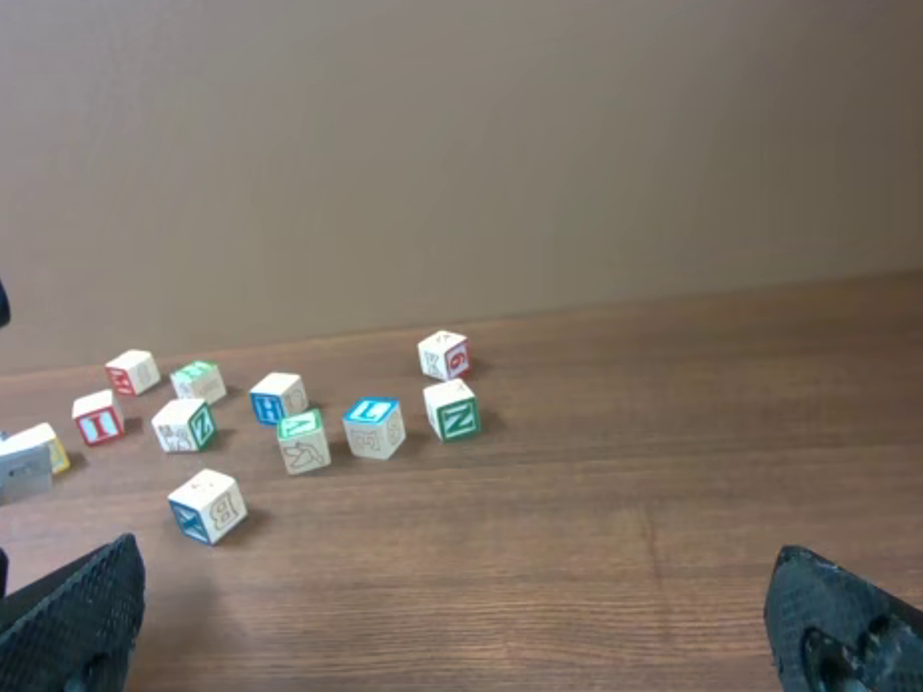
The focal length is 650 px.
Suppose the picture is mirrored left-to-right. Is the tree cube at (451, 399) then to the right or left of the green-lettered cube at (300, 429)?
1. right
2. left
2
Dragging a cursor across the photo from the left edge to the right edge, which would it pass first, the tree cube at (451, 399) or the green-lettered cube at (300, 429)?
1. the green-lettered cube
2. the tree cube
1
